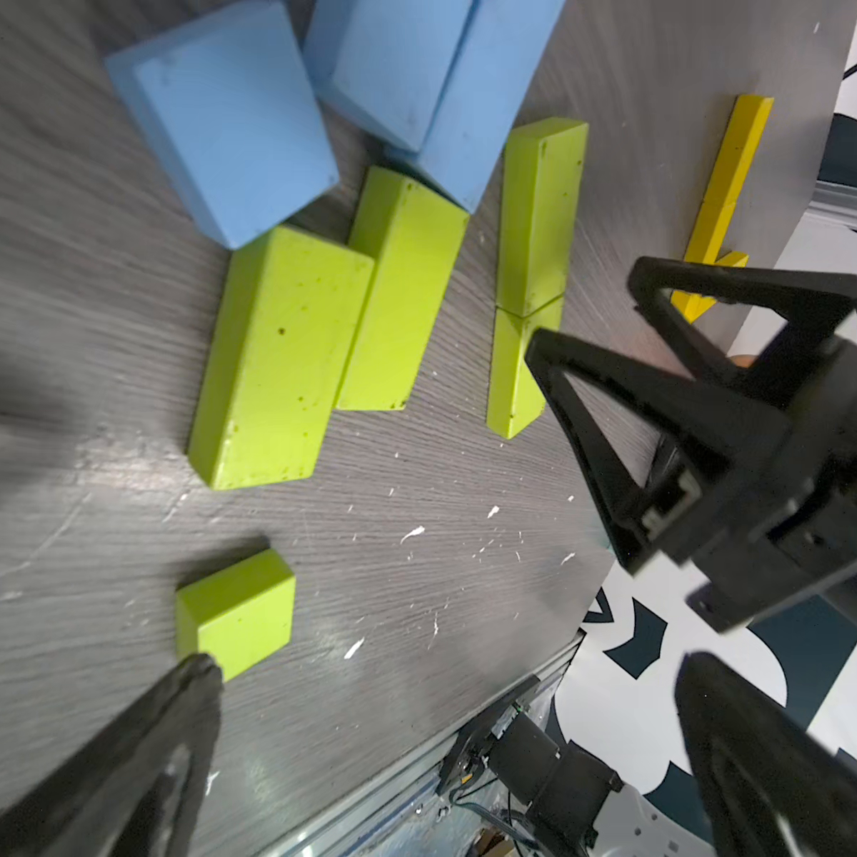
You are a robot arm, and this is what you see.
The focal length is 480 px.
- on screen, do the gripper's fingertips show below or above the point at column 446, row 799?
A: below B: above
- B: above
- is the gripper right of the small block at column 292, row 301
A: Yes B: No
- A: Yes
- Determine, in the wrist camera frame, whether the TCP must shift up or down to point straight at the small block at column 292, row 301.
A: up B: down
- A: up
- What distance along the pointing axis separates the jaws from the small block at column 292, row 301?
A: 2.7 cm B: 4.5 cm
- B: 4.5 cm
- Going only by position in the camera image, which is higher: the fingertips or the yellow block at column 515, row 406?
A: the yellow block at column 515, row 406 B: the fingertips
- A: the yellow block at column 515, row 406
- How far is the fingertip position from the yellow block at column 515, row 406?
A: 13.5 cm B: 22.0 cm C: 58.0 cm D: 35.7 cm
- A: 13.5 cm
